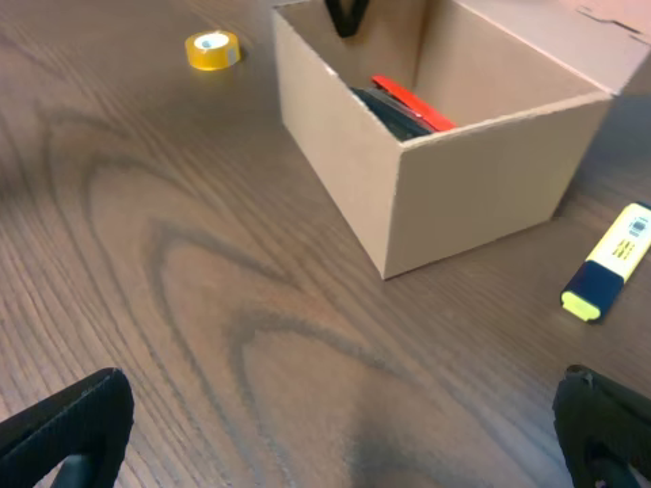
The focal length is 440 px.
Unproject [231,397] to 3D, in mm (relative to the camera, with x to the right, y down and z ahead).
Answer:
(-48, 79, 227)

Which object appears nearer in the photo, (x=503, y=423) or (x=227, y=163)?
(x=503, y=423)

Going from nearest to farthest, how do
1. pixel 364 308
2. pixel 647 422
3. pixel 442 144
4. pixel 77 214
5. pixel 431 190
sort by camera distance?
1. pixel 647 422
2. pixel 442 144
3. pixel 431 190
4. pixel 364 308
5. pixel 77 214

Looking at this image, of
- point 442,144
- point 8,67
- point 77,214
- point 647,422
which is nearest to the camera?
point 647,422

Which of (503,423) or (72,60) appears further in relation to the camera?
(72,60)

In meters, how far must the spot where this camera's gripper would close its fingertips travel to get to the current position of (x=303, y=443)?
0.132

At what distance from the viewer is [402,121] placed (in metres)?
0.348

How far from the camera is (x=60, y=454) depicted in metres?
0.076

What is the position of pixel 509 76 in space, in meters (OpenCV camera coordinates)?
(0.129, -0.117, 0.302)

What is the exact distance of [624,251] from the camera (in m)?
0.268

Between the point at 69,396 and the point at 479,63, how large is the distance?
333 millimetres

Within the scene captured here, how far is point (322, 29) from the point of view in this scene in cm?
33.6

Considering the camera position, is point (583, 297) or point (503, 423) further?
point (583, 297)

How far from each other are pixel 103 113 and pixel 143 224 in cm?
16.2

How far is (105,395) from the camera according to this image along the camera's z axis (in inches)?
3.48

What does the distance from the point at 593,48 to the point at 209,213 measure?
274 millimetres

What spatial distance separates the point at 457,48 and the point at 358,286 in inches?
8.19

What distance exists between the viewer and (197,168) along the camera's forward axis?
351mm

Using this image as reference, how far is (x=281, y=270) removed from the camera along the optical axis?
0.926ft

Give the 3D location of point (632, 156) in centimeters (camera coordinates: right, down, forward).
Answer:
(25.7, -7.3, 35.8)

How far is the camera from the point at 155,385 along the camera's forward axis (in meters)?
0.232

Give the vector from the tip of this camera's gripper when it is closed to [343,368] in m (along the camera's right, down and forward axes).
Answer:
(0.008, 0.032, 0.142)

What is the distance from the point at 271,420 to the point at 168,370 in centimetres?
6.3

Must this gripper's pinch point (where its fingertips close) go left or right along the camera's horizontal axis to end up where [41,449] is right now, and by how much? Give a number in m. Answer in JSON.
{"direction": "left", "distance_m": 0.048}

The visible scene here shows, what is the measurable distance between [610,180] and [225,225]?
0.298 metres

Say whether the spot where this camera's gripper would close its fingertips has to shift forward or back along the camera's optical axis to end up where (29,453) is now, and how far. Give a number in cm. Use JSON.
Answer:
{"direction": "back", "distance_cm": 2.6}

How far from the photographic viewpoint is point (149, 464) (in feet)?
0.677
